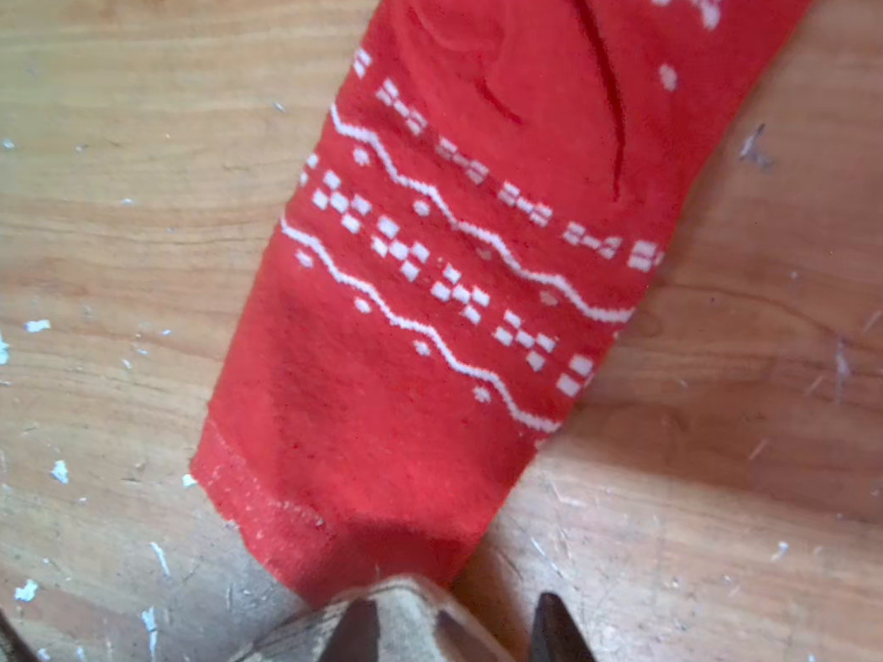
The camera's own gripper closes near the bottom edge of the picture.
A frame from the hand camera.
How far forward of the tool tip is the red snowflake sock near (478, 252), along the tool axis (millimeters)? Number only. 52
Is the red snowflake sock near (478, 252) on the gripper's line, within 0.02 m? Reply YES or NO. NO
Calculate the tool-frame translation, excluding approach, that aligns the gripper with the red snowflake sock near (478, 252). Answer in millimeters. 3 right, 43 up
